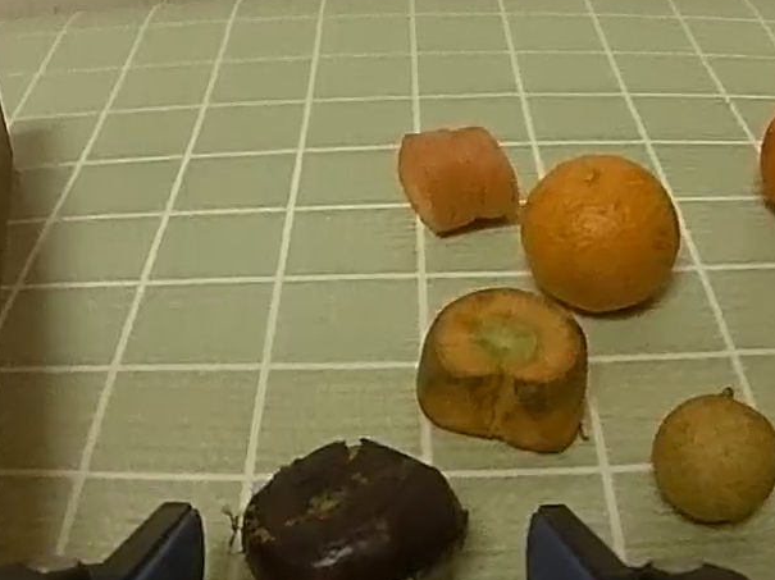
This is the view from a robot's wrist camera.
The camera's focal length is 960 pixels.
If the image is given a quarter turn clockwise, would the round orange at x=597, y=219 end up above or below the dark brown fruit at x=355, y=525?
below
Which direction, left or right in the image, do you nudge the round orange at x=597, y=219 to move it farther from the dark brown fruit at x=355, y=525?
right
